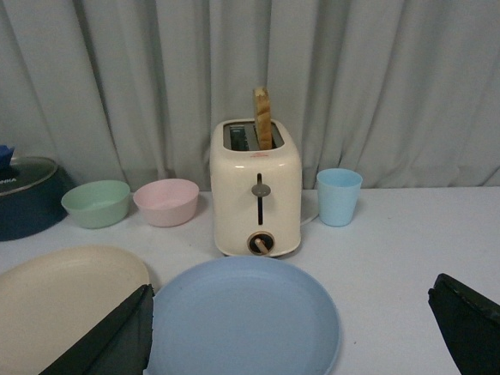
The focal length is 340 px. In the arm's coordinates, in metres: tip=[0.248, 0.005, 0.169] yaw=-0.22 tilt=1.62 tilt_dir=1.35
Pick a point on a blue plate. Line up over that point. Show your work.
Blue plate: at (247, 326)
Going straight down, the gripper lands: below the image
Error right in the image ≈ -0.019 m
Error up in the image ≈ 0.221 m
Image right, in the arm's axes = (cos(yaw), sin(yaw)) = (cos(-0.22), sin(-0.22)) = (0.976, -0.218)
Image up, in the arm's axes = (-sin(yaw), cos(yaw)) = (0.218, 0.976)
Move = error right × image right + error up × image up = -0.019 × (0.976, -0.218) + 0.221 × (0.218, 0.976) = (0.030, 0.220) m
Goal = tip + move = (0.248, 0.005) + (0.030, 0.220) = (0.278, 0.225) m
Distance to move = √(0.030² + 0.220²) = 0.222 m
Lined up already (within 0.02 m)? 0.222 ≥ 0.02, so no
